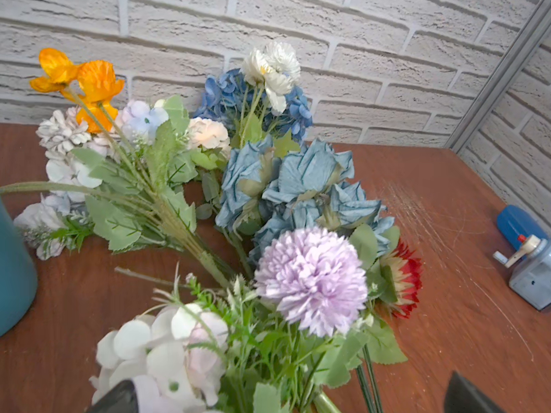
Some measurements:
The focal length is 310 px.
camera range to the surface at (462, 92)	67 cm.
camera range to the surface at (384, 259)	34 cm.
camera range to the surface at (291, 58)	47 cm.
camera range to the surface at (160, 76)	46 cm.
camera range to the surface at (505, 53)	63 cm.
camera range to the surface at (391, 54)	55 cm.
